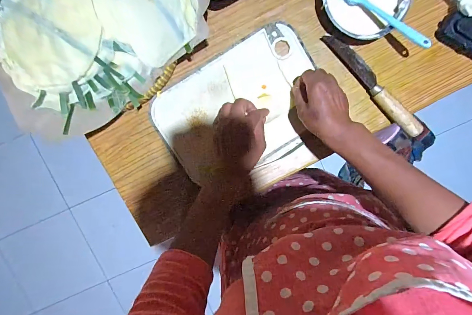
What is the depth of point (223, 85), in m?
0.440
